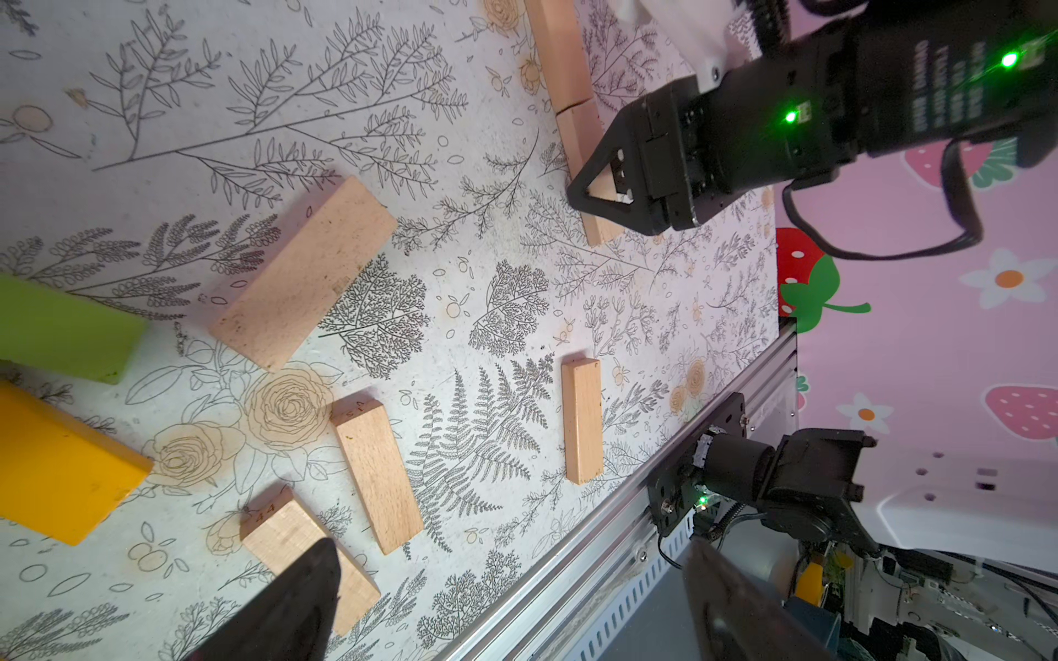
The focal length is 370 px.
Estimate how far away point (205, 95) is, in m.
0.149
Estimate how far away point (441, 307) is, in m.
0.220
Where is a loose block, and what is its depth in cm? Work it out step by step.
Location: (378, 475)
Opposite edges: (350, 395), (406, 542)
Apparent size = √((406 - 350)² + (542 - 395)²) = 157 px
Real size ≈ 8.2 cm
Depth = focal length · real size / apparent size = 370 · 8.2 / 157 = 19.3 cm
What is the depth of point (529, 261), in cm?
25.6
